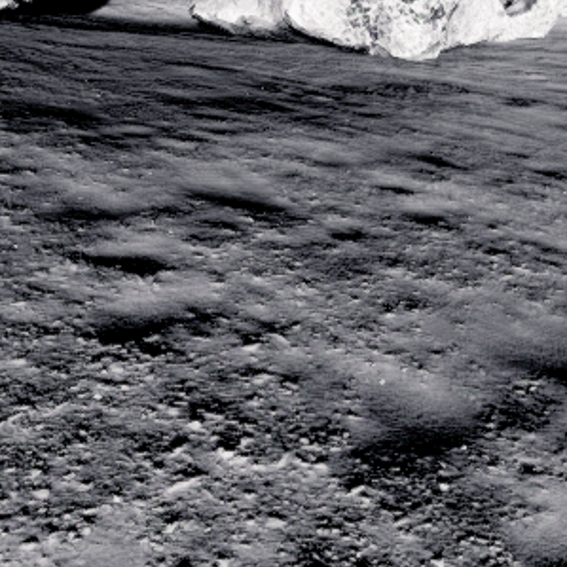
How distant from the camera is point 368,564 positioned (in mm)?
3318

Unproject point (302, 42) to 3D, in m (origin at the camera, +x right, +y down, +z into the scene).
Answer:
(0.84, -10.90, 25.97)

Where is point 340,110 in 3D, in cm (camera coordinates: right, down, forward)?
(124, -377, 1266)

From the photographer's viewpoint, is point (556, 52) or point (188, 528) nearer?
point (188, 528)

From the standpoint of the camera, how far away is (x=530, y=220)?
26.0 ft

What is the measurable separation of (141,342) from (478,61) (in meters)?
22.7

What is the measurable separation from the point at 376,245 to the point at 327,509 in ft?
11.6

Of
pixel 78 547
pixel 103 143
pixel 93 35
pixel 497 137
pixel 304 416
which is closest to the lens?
pixel 78 547

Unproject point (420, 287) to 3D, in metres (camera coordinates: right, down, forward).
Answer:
(1.34, 0.01, 5.90)

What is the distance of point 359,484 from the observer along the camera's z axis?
374 centimetres

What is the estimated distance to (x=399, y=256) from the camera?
6.44 meters

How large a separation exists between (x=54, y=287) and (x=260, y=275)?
170 cm

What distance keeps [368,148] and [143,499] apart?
7729 millimetres

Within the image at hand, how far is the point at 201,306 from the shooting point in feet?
17.0

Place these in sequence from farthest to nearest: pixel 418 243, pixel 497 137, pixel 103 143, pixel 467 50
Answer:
pixel 467 50 → pixel 497 137 → pixel 103 143 → pixel 418 243

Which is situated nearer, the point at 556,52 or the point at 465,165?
the point at 465,165

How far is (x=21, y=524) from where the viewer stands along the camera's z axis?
3.36m

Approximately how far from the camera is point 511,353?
5.07 meters

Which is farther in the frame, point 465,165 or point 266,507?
point 465,165

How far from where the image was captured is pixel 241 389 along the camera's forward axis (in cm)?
435

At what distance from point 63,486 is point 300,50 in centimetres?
2139

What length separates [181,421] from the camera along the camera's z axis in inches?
159

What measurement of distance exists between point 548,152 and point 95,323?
9947 millimetres
